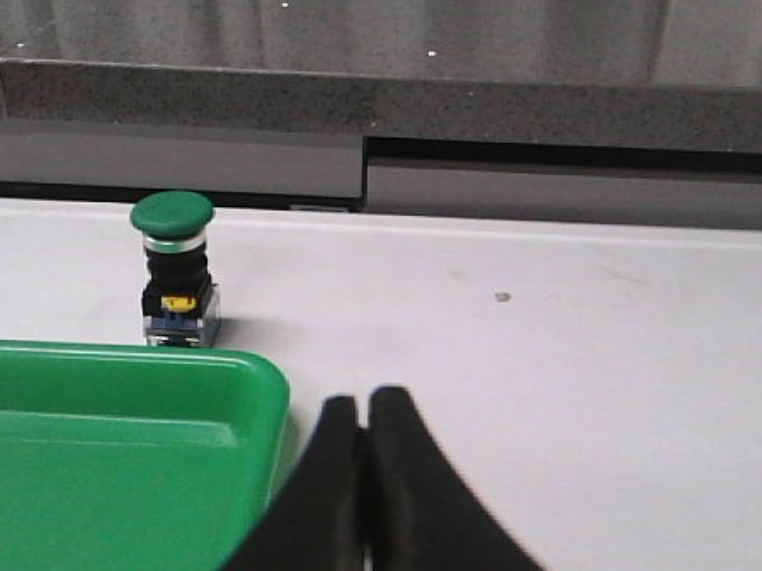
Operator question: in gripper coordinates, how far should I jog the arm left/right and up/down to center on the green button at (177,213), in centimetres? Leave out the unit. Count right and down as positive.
(-9, 6)
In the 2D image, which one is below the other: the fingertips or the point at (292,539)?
the point at (292,539)
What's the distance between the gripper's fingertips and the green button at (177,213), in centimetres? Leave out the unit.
29
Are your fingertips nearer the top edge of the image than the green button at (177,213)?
no
